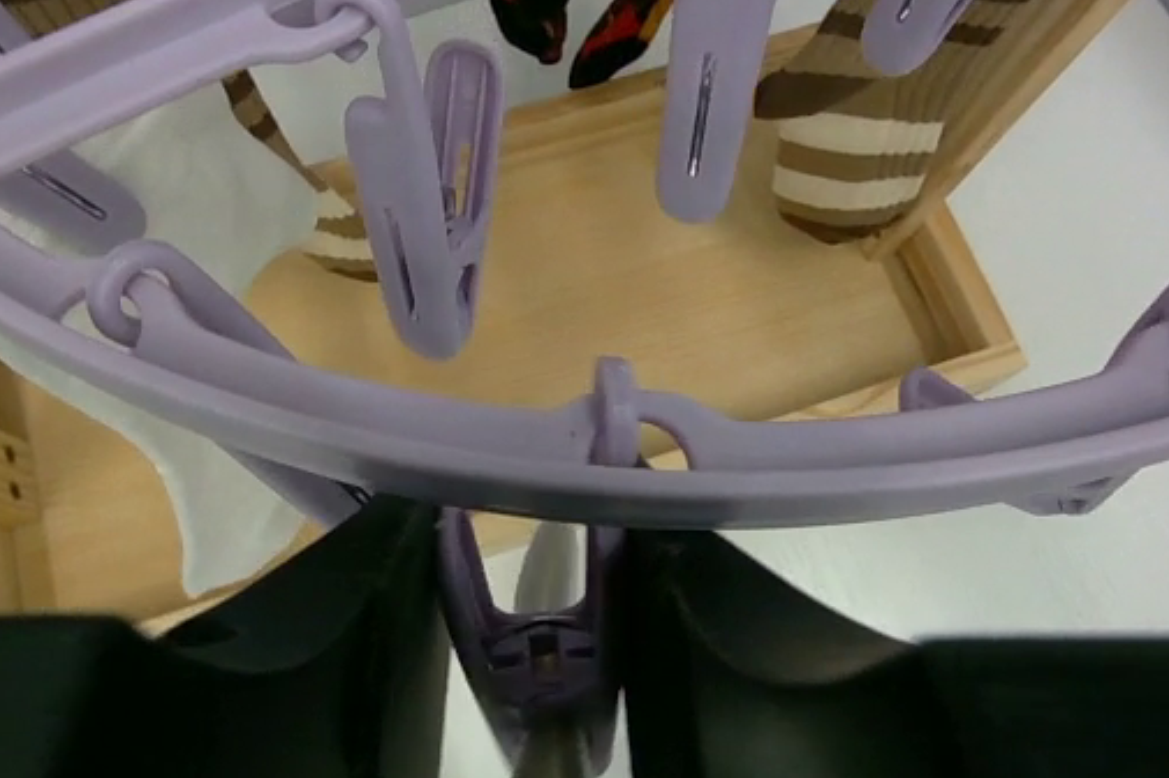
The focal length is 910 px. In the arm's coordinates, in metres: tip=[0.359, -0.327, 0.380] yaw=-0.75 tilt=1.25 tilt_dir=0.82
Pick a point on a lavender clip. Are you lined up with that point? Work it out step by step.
Lavender clip: pixel (547, 637)
Spot straight below the gripper: (526, 630)
Gap right in the picture ≈ 0.003 m
Gap up in the picture ≈ -0.029 m
Picture right, in the arm's axes = (cos(yaw), sin(yaw)) = (cos(-0.75), sin(-0.75)) = (0.732, -0.682)
Picture up, in the arm's axes = (-sin(yaw), cos(yaw)) = (0.682, 0.732)
Move = gap right × picture right + gap up × picture up = 0.003 × (0.732, -0.682) + (-0.029) × (0.682, 0.732) = (-0.018, -0.023) m
New position = tip + move = (0.359, -0.327) + (-0.018, -0.023) = (0.341, -0.350) m
Length of the move = √((-0.018)² + (-0.023)²) = 0.029 m
Lined up (within 0.02 m)? 0.029 ≥ 0.02, so no
